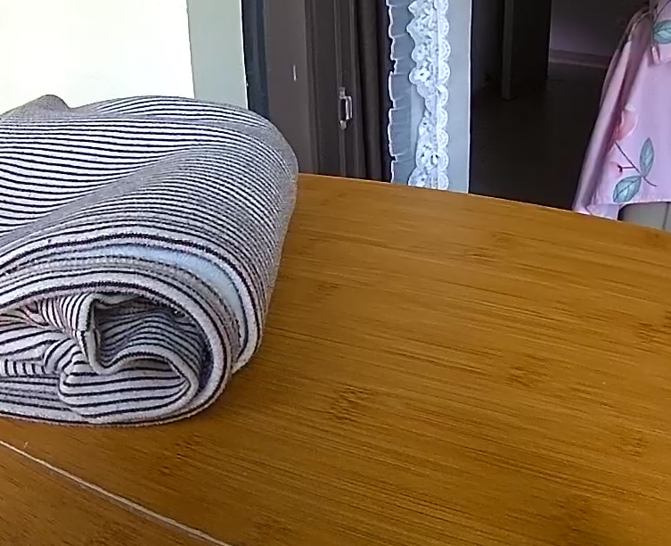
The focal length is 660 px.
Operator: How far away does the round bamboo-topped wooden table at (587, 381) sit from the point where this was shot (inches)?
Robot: 8.6 inches
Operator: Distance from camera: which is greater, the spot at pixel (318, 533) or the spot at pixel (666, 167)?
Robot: The spot at pixel (666, 167)
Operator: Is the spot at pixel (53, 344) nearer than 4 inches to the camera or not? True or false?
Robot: False
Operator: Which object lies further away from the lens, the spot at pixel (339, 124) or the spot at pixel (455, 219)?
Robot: The spot at pixel (339, 124)
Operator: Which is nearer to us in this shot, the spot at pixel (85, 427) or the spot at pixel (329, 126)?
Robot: The spot at pixel (85, 427)
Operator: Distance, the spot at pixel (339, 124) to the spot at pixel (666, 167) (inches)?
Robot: 25.5 inches
